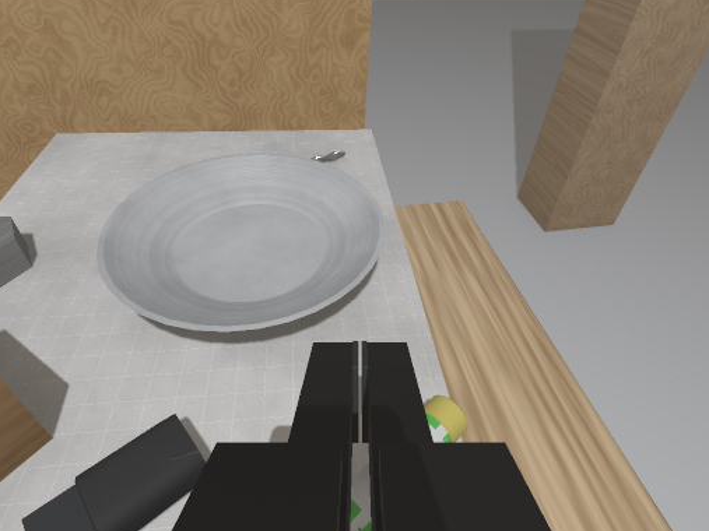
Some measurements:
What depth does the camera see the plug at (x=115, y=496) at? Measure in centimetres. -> 14.5 cm
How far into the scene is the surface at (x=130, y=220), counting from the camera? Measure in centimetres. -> 24.6 cm
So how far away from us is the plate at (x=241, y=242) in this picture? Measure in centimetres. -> 25.8 cm
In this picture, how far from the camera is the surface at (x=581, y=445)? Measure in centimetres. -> 18.2 cm
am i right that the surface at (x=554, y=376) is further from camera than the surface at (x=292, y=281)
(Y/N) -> N
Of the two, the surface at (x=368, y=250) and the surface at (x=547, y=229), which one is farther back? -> the surface at (x=547, y=229)
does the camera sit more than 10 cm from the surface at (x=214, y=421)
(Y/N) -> Y
